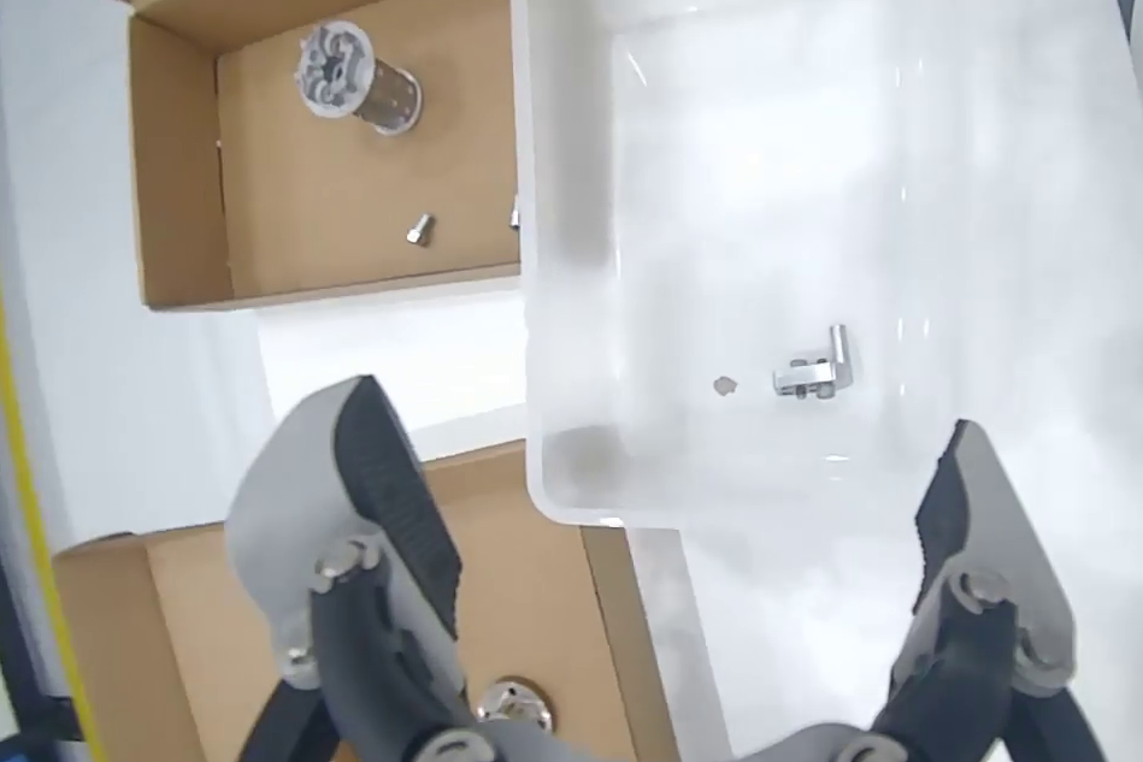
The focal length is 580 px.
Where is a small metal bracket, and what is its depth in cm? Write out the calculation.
Location: (822, 374)
Opposite edges: (789, 395), (848, 348)
Size in the image = √((848 - 789)² + (395 - 348)²) = 75 px
True size ≈ 4.2 cm
Depth = focal length × true size / size in the image = 580 × 4.2 / 75 = 32.5 cm
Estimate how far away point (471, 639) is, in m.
0.40
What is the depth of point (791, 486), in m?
0.33
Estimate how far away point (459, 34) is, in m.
0.37
